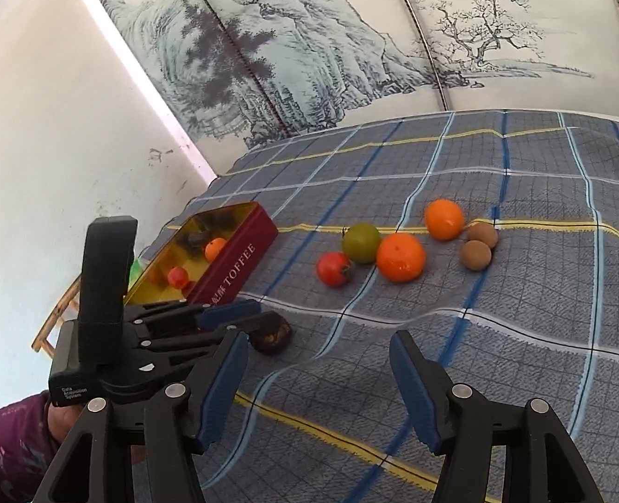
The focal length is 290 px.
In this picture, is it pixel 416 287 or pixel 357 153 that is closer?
pixel 416 287

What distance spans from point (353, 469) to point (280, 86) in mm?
867

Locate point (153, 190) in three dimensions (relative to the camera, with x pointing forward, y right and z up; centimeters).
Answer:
(108.3, -67.6, 26.9)

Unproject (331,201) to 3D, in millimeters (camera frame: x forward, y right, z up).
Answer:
(378, 30, 67)

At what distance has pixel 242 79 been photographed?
761 mm

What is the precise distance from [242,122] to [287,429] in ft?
3.133

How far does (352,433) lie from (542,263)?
186mm

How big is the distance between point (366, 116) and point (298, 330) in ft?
2.122

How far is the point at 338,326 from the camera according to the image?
22.6 cm

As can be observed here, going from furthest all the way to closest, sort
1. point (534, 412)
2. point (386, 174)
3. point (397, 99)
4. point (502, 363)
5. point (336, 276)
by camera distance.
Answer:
1. point (397, 99)
2. point (386, 174)
3. point (336, 276)
4. point (502, 363)
5. point (534, 412)

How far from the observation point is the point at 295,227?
36.7 cm

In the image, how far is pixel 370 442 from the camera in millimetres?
144

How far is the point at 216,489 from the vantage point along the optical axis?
15.2 cm

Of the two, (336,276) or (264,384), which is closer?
(264,384)

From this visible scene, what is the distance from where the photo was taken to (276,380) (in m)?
0.183

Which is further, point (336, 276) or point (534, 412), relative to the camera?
point (336, 276)

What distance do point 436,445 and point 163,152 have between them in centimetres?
133.2

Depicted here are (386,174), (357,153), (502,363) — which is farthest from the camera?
(357,153)

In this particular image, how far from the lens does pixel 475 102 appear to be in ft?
1.657

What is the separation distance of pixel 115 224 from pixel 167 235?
1.843ft

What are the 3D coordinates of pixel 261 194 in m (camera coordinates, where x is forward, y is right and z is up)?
(0.512, -0.088, 0.104)

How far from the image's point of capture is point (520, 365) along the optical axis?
13.3 cm

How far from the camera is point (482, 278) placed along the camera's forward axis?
0.610ft
